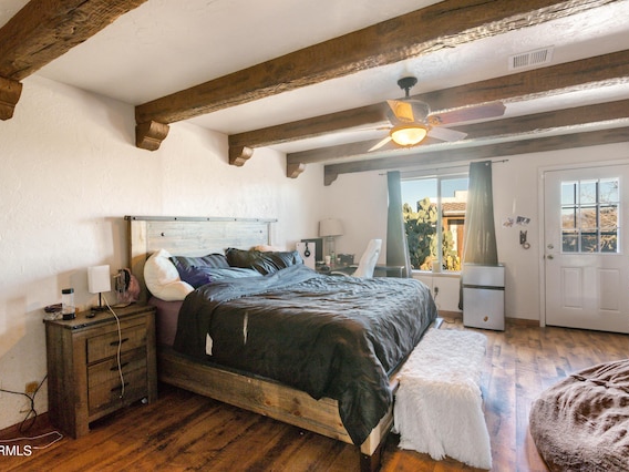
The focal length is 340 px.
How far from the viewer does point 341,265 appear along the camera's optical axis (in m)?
5.41

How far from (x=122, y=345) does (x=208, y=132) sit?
2.36 meters

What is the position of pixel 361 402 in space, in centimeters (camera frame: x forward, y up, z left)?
(174, -85, -24)

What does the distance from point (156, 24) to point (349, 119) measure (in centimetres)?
181

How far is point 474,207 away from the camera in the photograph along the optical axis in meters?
4.76

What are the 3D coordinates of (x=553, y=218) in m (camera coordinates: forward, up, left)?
(4.44, 0.22, -3.07)

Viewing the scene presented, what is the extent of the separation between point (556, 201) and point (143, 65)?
4810mm

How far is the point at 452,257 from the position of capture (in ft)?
17.1

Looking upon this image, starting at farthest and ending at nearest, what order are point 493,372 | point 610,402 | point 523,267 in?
point 523,267
point 493,372
point 610,402

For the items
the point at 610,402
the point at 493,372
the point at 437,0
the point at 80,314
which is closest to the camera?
the point at 437,0

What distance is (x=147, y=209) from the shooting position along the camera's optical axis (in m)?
3.06

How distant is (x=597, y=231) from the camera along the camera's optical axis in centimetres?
425

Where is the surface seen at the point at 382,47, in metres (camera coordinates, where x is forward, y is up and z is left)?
(1.84, 1.01, -0.37)

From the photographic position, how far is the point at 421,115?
2683 millimetres

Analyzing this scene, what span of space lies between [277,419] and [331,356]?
2.21 ft

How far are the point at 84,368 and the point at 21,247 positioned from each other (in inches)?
36.0

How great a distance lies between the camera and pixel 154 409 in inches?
97.2

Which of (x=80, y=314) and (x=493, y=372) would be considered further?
(x=493, y=372)

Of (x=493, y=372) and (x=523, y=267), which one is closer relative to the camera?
(x=493, y=372)

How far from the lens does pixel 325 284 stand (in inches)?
134

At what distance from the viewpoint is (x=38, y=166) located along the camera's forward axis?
7.67 feet

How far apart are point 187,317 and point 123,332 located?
44 cm

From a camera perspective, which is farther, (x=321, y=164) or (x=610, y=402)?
(x=321, y=164)
